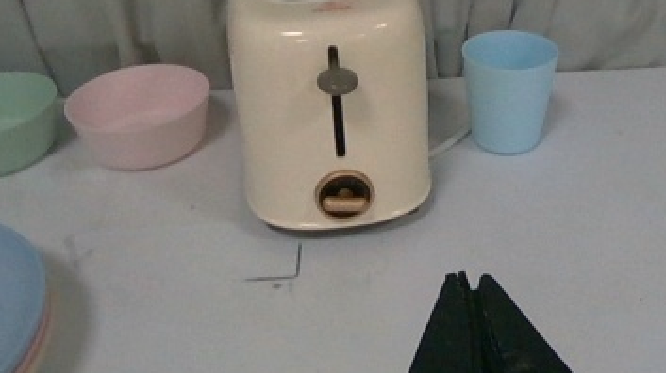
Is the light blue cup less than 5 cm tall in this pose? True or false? False.
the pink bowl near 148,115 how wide 11.5 cm.
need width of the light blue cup 6.6 cm.
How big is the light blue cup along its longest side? 10.8 cm.
